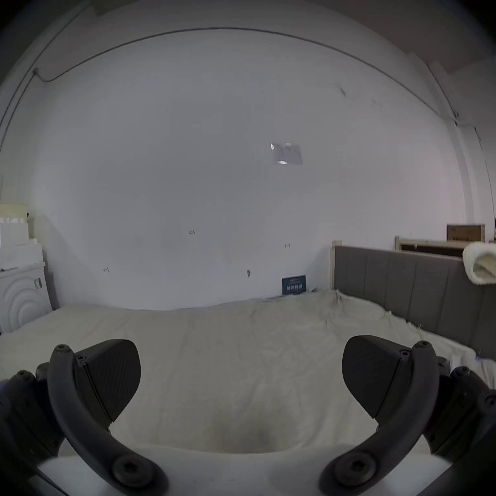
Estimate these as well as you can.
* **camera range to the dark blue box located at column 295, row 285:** 1.214 m.
